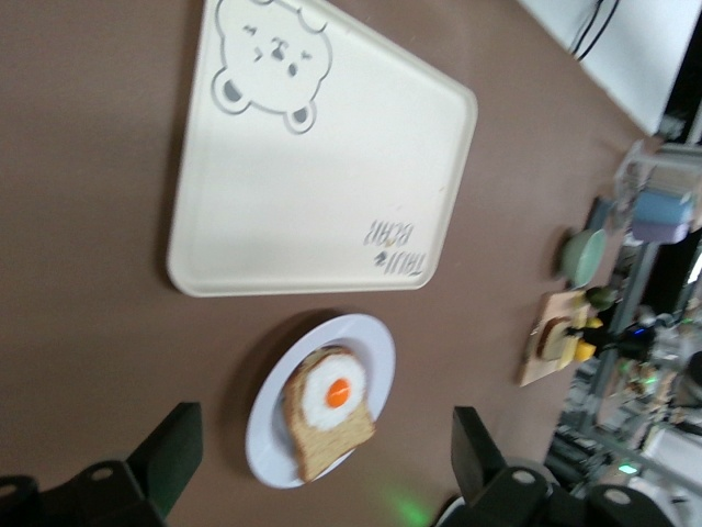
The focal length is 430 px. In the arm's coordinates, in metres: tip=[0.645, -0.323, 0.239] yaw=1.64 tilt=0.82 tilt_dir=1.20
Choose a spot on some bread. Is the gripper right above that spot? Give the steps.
Bread: at (320, 447)
Where the gripper would land: (122, 266)
Offset right in the image ~ 0.149 m
Offset up in the image ~ -0.266 m
Image right, in the arm's axes = (cos(yaw), sin(yaw)) = (cos(1.64), sin(1.64)) = (-0.069, 0.998)
Image up, in the arm's axes = (-sin(yaw), cos(yaw)) = (-0.998, -0.069)
Move = offset right * image right + offset up * image up = 0.149 * (-0.069, 0.998) + (-0.266) * (-0.998, -0.069) = (0.255, 0.167) m
Target = tip + move = (0.645, -0.323) + (0.255, 0.167) = (0.900, -0.156) m
Length of the move = sqrt(0.255**2 + 0.167**2) = 0.305 m
Lined up (within 0.02 m)? 0.305 >= 0.02, so no
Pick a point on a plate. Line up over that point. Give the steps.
Plate: at (362, 334)
Where the gripper would land: (122, 266)
Offset right in the image ~ 0.227 m
Offset up in the image ~ -0.149 m
Image right, in the arm's axes = (cos(yaw), sin(yaw)) = (cos(1.64), sin(1.64)) = (-0.069, 0.998)
Image up, in the arm's axes = (-sin(yaw), cos(yaw)) = (-0.998, -0.069)
Move = offset right * image right + offset up * image up = 0.227 * (-0.069, 0.998) + (-0.149) * (-0.998, -0.069) = (0.133, 0.237) m
Target = tip + move = (0.645, -0.323) + (0.133, 0.237) = (0.778, -0.086) m
Length of the move = sqrt(0.133**2 + 0.237**2) = 0.272 m
Lined up already (within 0.02 m)? 0.272 >= 0.02, so no
